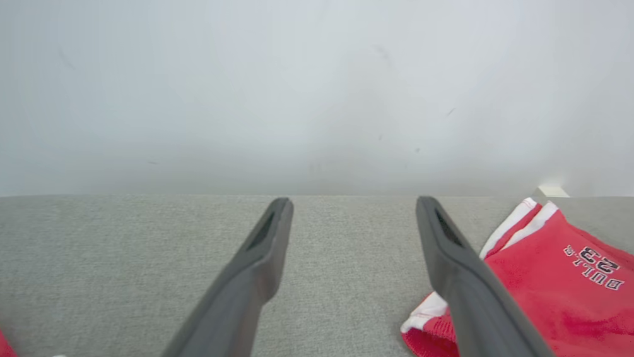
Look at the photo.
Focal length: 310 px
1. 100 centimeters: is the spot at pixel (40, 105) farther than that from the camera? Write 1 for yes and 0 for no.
0
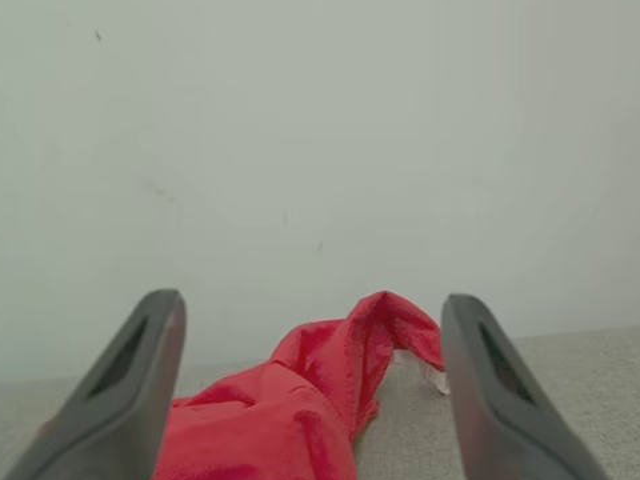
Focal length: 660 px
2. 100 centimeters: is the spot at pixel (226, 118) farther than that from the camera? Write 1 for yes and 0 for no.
0
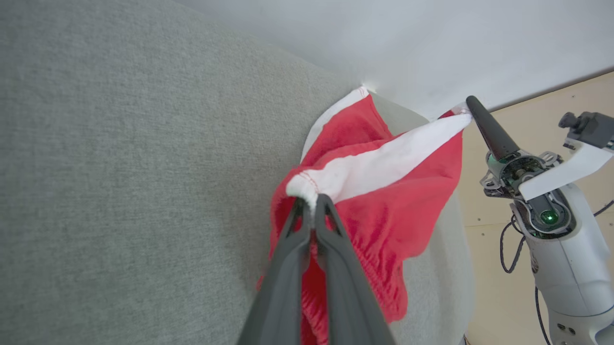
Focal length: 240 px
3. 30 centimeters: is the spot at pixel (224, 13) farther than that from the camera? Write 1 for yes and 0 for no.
1
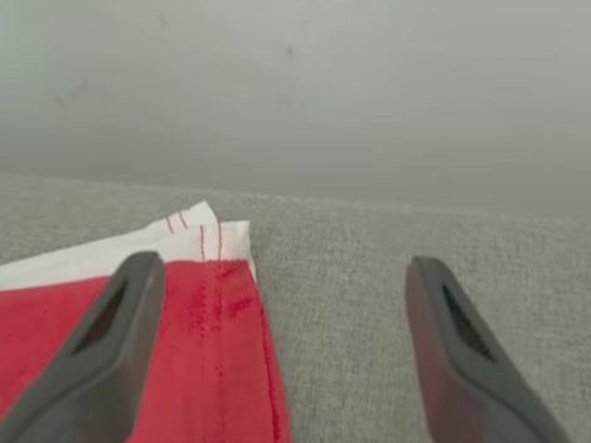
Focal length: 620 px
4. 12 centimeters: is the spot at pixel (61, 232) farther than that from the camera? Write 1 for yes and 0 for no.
1
